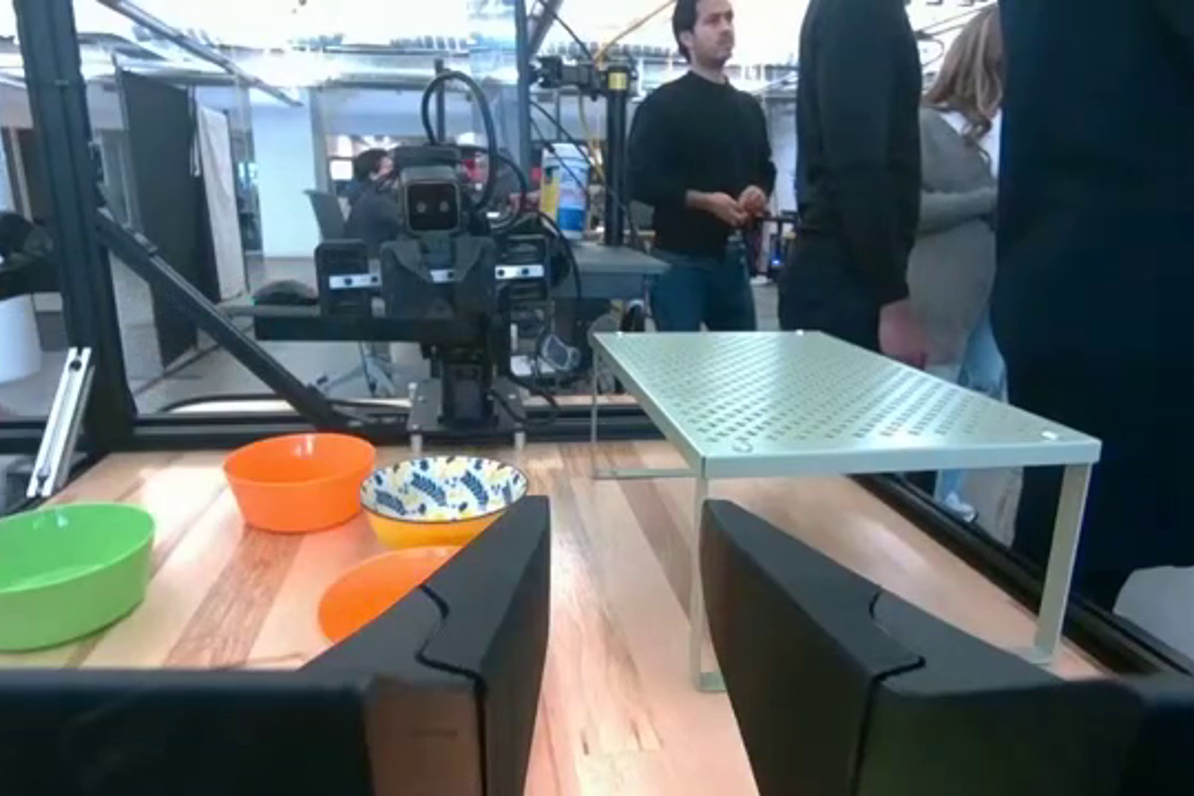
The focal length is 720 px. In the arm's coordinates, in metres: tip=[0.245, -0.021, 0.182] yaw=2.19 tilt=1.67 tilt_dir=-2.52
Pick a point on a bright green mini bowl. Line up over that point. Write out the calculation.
Bright green mini bowl: at (16, 606)
Going straight down, the gripper lands: below the image
Offset right in the image ≈ -0.312 m
Offset up in the image ≈ 0.243 m
Image right, in the arm's axes = (cos(yaw), sin(yaw)) = (cos(2.19), sin(2.19)) = (-0.580, 0.814)
Image up, in the arm's axes = (-sin(yaw), cos(yaw)) = (-0.814, -0.580)
Move = offset right * image right + offset up * image up = -0.312 * (-0.580, 0.814) + 0.243 * (-0.814, -0.580) = (-0.017, -0.395) m
New position = tip + move = (0.245, -0.021) + (-0.017, -0.395) = (0.228, -0.416) m
Distance to move = sqrt((-0.017)^2 + (-0.395)^2) = 0.395 m
Lined up before moving (within 0.02 m)? 0.395 >= 0.02, so no
